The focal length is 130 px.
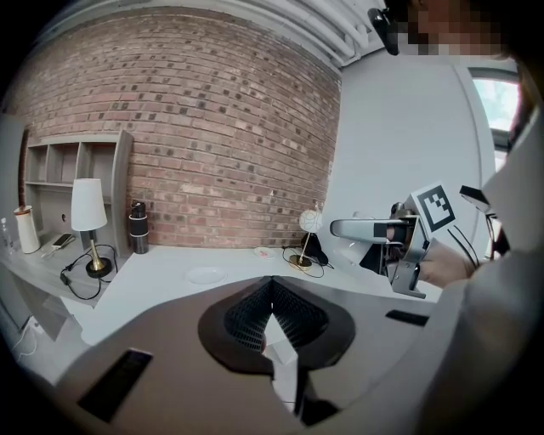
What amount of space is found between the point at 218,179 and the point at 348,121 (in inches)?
47.23

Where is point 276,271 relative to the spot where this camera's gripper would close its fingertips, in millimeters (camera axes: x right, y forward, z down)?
(28, 560, 257)

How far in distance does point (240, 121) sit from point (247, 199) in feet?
1.53

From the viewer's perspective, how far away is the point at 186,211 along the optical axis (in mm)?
638

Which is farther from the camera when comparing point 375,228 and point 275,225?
point 275,225

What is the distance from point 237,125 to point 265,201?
0.50 metres

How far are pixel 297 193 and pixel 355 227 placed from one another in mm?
802

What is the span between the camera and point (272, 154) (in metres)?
0.78

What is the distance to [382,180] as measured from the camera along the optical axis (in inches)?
27.51

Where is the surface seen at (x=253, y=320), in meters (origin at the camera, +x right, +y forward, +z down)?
(-0.012, 0.078, 0.077)

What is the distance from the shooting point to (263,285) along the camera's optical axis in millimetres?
92

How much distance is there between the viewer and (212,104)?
54.3 cm

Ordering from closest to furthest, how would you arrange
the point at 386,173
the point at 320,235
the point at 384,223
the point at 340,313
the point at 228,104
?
1. the point at 340,313
2. the point at 384,223
3. the point at 228,104
4. the point at 386,173
5. the point at 320,235

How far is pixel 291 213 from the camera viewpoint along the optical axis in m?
0.96

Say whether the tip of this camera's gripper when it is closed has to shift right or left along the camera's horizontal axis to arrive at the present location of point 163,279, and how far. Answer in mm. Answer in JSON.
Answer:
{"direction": "left", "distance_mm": 438}

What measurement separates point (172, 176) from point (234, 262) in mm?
569

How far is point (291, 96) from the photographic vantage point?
2.367 ft

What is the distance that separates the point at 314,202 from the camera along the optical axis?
40.82 inches

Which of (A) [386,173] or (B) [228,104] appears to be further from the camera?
(A) [386,173]

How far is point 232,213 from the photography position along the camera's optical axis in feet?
2.49

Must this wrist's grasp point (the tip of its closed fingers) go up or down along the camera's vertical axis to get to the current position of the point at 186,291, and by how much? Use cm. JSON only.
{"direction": "down", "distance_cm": 23.2}

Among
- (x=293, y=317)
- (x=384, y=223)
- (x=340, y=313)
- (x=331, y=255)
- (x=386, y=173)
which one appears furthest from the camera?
(x=331, y=255)

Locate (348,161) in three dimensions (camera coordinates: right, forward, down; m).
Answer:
(0.642, 0.920, -0.447)

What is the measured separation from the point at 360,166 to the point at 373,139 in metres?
0.23

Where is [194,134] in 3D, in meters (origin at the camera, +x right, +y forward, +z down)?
(-0.401, 0.556, -0.426)

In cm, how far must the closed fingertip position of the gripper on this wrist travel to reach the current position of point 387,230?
15.4
